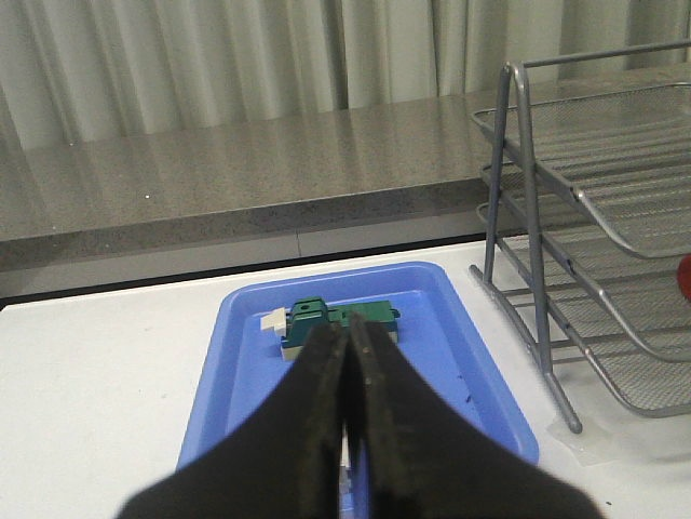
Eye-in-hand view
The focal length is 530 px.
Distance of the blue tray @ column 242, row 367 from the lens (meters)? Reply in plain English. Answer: The image puts the blue tray @ column 242, row 367 at a depth of 0.547 meters.
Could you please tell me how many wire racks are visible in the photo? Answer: There is one wire rack.
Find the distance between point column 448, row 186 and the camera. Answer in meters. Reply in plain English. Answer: The distance between the camera and point column 448, row 186 comes out to 0.714 meters.
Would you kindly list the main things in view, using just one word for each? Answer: Tray, rack, curtain, countertop, gripper
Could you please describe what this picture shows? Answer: A dark, blurry gripper reaches over a tray holding a green and white object on a white surface, with a metal wire rack to the right and a stone-like ledge and pale curtains behind.
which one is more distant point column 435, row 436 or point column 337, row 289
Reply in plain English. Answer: Of the two, point column 435, row 436 and point column 337, row 289, the farther is point column 337, row 289.
